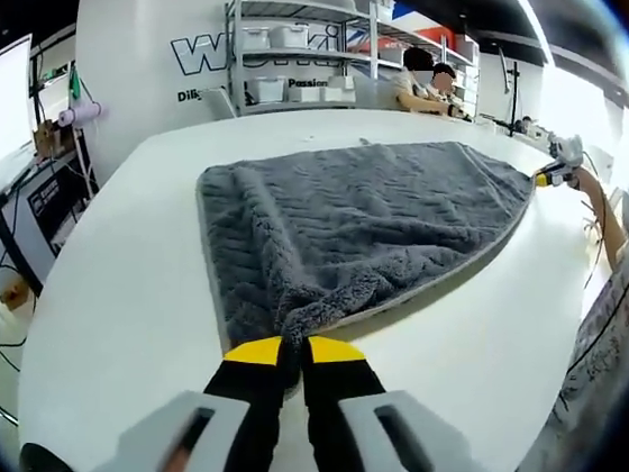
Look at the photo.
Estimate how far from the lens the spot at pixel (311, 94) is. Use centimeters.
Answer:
216.0
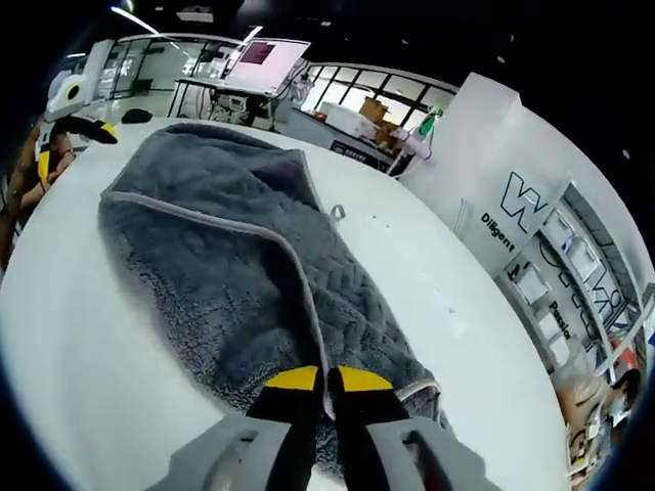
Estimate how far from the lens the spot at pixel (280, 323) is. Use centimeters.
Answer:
14.8
